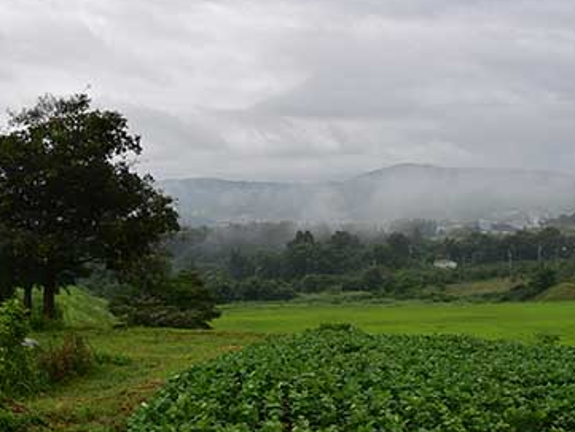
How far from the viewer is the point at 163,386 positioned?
14329mm

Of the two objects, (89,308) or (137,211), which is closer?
(137,211)

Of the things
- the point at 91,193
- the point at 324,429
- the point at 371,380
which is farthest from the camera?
the point at 91,193

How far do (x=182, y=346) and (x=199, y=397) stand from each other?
11.1m

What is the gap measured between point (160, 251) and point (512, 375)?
21.5 meters

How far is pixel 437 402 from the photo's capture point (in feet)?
37.2

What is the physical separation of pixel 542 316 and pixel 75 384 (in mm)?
34741

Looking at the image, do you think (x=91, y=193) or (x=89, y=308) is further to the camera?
(x=89, y=308)

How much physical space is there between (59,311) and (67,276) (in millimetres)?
2244

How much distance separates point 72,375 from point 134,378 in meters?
1.19

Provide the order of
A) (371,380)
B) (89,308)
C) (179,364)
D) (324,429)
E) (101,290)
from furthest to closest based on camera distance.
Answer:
(101,290) > (89,308) > (179,364) > (371,380) > (324,429)

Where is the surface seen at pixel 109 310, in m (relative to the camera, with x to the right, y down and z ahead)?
(-8.96, 4.78, 42.06)

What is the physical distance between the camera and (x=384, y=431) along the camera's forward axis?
9611 mm

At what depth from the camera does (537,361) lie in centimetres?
1561

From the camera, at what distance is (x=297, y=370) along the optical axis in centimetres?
1342

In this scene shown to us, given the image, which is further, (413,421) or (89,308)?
(89,308)

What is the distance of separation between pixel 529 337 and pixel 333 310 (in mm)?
24998

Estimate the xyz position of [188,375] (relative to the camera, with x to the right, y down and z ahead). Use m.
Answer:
(-1.61, 2.62, 13.51)

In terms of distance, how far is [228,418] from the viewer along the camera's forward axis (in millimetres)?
10558

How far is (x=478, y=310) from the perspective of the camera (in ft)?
176

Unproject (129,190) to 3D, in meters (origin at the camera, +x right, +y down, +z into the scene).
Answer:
(-5.17, -0.82, 27.54)

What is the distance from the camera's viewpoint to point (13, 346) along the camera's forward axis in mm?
14968

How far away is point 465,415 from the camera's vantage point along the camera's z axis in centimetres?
1066
